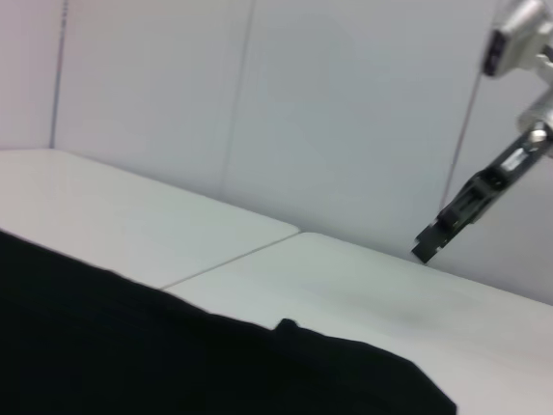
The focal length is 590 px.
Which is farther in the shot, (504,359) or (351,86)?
(351,86)

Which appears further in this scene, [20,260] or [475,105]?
[475,105]

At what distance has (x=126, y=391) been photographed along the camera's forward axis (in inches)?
15.87

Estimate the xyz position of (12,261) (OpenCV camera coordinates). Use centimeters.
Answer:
(-26.0, 5.3, 57.7)

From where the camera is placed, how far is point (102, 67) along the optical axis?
1.009 meters

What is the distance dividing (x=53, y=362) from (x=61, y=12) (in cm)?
75.4

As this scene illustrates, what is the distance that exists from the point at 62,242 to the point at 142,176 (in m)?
0.363

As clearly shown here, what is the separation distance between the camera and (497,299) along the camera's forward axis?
2.471 feet

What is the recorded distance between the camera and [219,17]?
35.88 inches

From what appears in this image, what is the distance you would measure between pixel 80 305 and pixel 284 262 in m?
0.289

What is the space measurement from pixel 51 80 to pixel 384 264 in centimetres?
65.2

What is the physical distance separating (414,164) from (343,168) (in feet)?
0.338

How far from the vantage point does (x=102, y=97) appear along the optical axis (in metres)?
1.019

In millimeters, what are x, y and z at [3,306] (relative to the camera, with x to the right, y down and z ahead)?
(-228, 83, 489)

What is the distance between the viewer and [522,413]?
0.490 m

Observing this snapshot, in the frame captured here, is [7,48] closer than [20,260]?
No

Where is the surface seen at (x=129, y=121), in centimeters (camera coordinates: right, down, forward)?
(-25.2, -14.8, 100.6)

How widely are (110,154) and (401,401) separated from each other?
0.740m

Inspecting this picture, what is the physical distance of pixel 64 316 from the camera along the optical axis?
19.20 inches

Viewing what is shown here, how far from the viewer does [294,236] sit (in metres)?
0.852

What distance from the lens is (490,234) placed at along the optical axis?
2.652 feet
